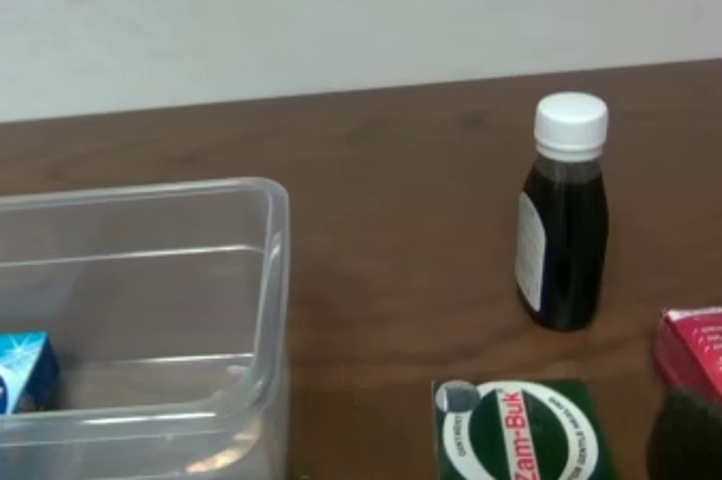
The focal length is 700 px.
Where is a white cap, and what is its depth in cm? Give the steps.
Pixel: (571, 112)
Opposite edges: (535, 126), (605, 126)
Size in pixels = 605 - 535 = 70 px
True size ~ 2.8 cm
Depth = focal length * true size / size in pixels = 700 * 2.8 / 70 = 28.0 cm
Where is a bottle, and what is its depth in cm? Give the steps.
Pixel: (560, 231)
Opposite edges: (519, 208), (604, 213)
Size in pixels = sqrt((604 - 519)**2 + (213 - 208)**2) = 85 px
True size ~ 3.7 cm
Depth = focal length * true size / size in pixels = 700 * 3.7 / 85 = 30.5 cm
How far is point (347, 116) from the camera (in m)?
0.57
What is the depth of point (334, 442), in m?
0.30
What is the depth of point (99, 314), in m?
0.34
